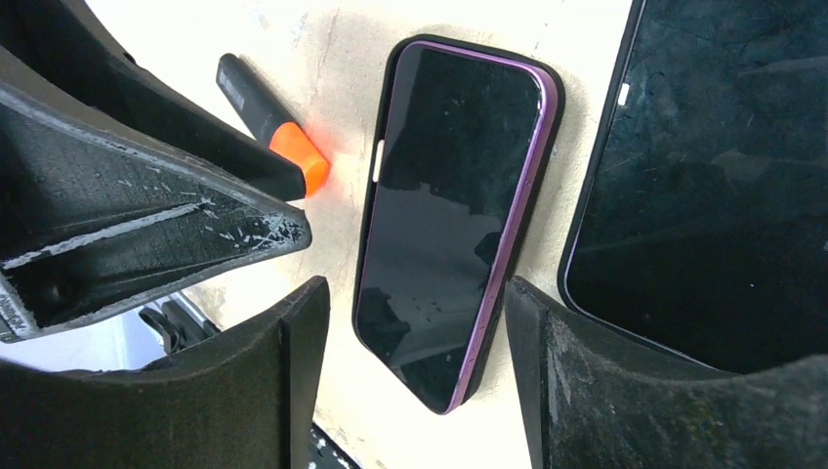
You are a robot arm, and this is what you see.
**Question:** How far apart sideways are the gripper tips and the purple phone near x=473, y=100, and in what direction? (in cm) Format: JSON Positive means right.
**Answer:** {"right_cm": 2.0}

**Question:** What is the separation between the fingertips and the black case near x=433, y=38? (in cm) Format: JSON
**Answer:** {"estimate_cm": 9.1}

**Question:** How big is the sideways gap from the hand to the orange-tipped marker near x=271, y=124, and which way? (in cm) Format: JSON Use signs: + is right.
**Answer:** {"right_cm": -7.8}

